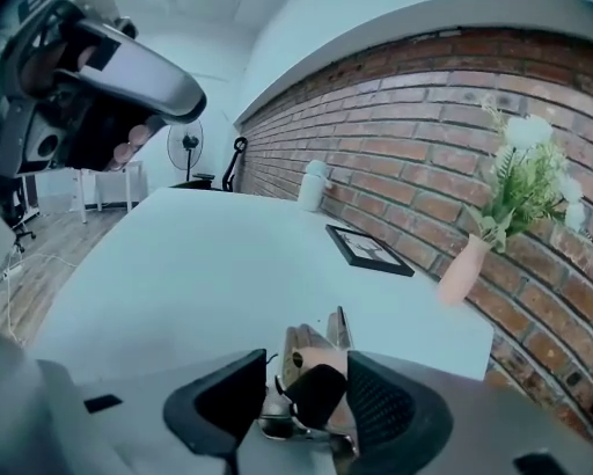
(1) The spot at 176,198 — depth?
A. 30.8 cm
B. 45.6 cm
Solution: B. 45.6 cm
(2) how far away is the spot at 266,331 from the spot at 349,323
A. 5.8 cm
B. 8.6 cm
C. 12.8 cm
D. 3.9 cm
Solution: B. 8.6 cm
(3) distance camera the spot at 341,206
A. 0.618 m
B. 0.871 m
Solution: A. 0.618 m
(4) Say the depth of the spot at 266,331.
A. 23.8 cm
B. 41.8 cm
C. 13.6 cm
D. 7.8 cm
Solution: C. 13.6 cm
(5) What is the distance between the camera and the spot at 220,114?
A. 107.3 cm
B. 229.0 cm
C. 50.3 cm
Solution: B. 229.0 cm
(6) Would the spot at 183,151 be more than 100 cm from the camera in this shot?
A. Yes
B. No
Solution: A. Yes
